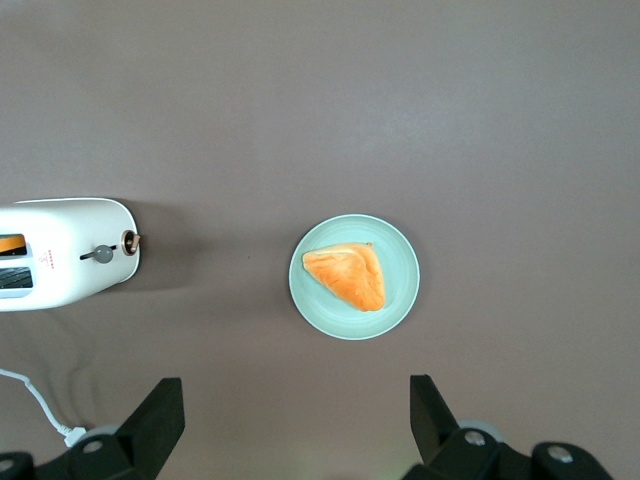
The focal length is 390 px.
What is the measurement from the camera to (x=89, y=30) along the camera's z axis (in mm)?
568

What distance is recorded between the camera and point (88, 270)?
0.488 meters

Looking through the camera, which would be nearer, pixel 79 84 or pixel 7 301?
pixel 7 301

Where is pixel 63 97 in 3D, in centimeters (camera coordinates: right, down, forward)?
(-40.1, -22.0, 58.5)

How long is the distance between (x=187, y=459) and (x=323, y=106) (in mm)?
651

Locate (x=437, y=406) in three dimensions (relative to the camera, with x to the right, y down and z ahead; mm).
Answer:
(33, 49, 113)

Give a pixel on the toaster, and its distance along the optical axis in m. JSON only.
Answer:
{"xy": [70, 255], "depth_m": 0.465}

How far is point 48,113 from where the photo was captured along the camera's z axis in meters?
0.590

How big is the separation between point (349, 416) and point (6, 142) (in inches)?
27.99

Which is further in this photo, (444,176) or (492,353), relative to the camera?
(492,353)

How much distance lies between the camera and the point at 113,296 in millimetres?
637

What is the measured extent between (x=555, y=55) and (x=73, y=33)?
709 mm

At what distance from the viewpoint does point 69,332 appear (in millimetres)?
651

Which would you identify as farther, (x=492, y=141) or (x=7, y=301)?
(x=492, y=141)

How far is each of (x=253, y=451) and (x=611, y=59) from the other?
2.756ft

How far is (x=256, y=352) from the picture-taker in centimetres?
64.3

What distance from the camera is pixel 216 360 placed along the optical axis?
64.9cm

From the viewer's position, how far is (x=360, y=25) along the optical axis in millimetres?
553
